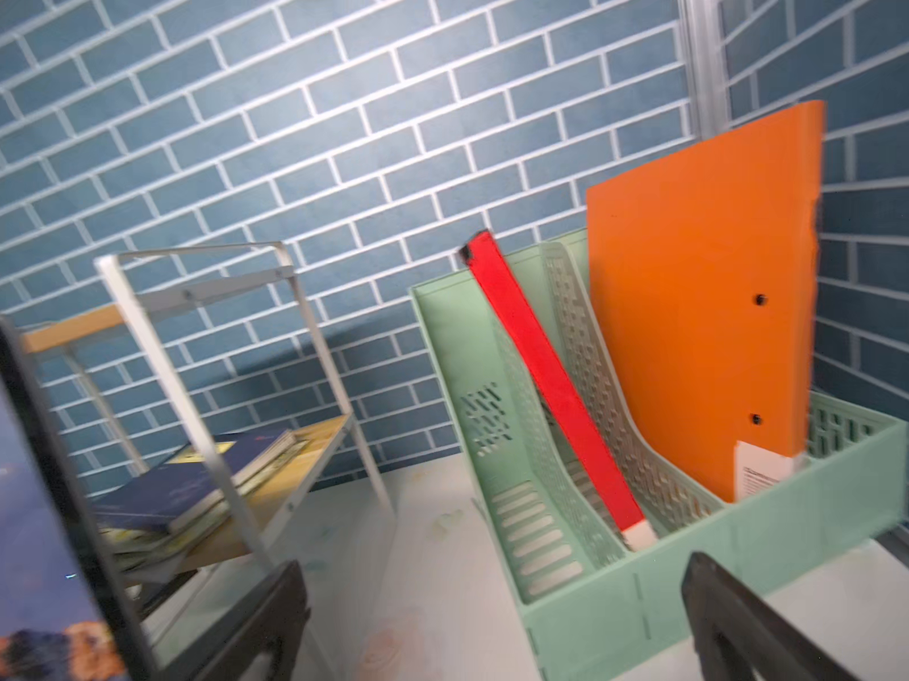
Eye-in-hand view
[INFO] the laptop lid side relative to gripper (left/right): Left.
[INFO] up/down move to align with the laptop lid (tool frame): 2.2 in down.
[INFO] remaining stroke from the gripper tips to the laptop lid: 0.8 in.
